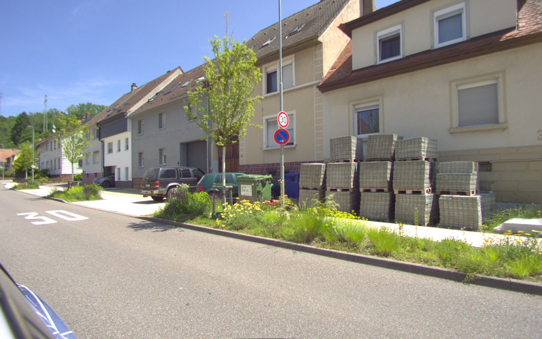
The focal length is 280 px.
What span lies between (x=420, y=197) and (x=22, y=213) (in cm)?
1470

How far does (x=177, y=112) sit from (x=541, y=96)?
19.5 metres

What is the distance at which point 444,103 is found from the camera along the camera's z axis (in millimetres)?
9727

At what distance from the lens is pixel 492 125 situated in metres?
8.79

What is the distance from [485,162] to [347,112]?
16.9ft

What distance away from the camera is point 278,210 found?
7846 mm

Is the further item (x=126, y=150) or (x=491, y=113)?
(x=126, y=150)

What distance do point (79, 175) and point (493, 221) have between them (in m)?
46.6

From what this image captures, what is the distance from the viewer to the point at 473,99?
9.34 meters

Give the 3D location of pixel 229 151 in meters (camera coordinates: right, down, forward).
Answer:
(-2.34, -1.06, 17.84)

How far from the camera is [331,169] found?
10.3 m

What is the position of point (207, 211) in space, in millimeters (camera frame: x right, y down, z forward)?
(-1813, 1262, 8545)

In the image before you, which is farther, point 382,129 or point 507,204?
point 382,129

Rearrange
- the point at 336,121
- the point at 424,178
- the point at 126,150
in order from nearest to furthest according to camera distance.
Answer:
1. the point at 424,178
2. the point at 336,121
3. the point at 126,150

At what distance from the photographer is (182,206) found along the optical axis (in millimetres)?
8894

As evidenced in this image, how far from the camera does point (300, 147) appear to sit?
13.7 m

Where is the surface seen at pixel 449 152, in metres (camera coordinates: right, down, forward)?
(6.22, -0.52, 9.58)

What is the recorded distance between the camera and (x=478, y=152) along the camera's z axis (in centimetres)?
906

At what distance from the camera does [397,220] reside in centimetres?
788

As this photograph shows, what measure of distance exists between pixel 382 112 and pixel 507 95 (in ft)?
12.3

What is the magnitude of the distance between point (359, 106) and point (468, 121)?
3887 mm

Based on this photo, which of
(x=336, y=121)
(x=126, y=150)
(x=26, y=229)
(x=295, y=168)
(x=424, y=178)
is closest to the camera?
(x=424, y=178)

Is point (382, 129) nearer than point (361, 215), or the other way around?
point (361, 215)
